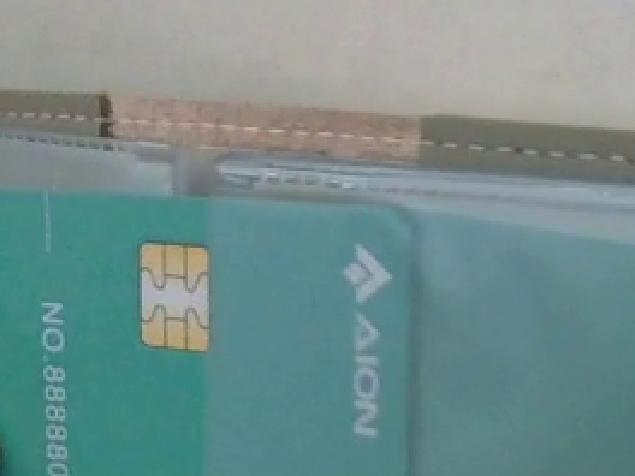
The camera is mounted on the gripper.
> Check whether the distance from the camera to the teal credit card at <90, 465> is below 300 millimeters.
yes
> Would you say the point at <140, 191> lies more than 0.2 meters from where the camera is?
no
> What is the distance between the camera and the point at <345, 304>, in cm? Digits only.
9.2
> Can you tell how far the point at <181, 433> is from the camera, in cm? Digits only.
10.3
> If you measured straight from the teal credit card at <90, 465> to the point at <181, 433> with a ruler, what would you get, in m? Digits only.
0.014
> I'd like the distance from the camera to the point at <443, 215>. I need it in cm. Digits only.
8.7
